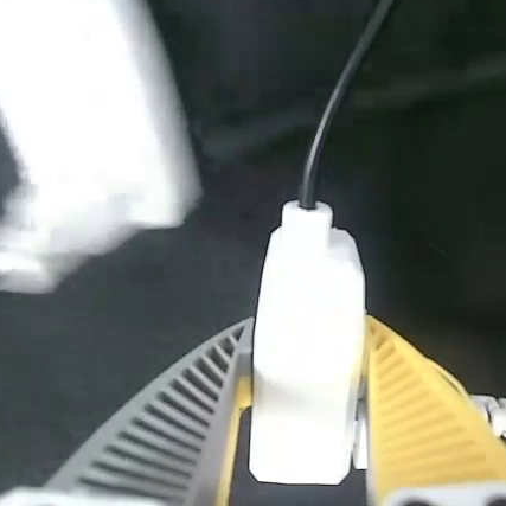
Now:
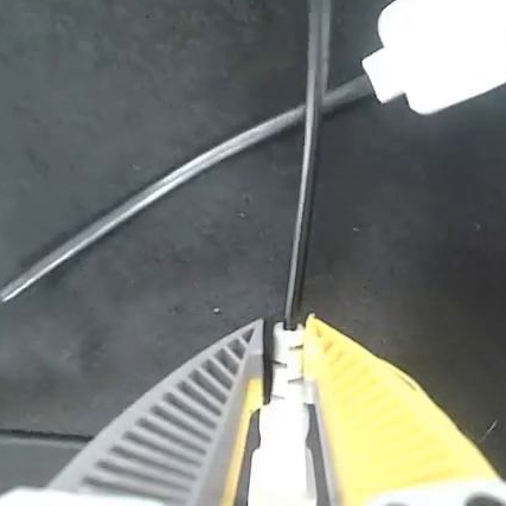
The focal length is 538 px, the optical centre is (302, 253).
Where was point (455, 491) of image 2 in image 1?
on the gripper
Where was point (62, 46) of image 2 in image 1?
out of view
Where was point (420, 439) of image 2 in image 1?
on the gripper
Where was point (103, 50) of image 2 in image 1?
out of view
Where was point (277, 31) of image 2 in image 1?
out of view
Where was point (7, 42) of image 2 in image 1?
out of view
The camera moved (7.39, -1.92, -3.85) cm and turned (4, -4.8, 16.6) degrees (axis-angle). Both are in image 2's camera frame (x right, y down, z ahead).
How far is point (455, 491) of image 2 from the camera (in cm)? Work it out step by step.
In image 1: it moves with the camera, so can't triangulate
Depth by eye ≈ 7.5 cm
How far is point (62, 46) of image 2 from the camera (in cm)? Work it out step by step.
In image 1: out of view, so can't triangulate
Depth by eye ≈ 15.6 cm
